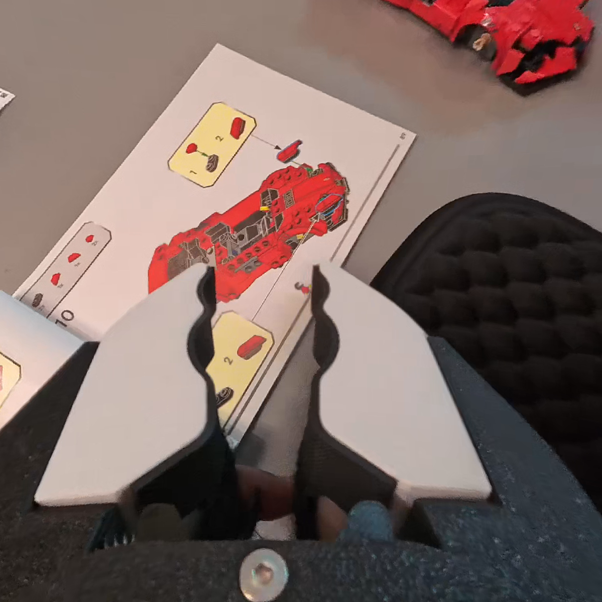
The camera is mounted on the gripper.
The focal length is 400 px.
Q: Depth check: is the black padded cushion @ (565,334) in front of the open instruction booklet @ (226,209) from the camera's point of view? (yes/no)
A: yes
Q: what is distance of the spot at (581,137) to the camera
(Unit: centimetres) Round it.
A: approximately 23 centimetres
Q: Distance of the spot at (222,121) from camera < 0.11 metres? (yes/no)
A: no
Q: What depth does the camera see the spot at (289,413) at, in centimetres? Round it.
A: approximately 18 centimetres
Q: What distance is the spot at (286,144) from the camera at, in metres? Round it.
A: approximately 0.22 metres
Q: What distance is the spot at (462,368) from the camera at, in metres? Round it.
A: approximately 0.09 metres
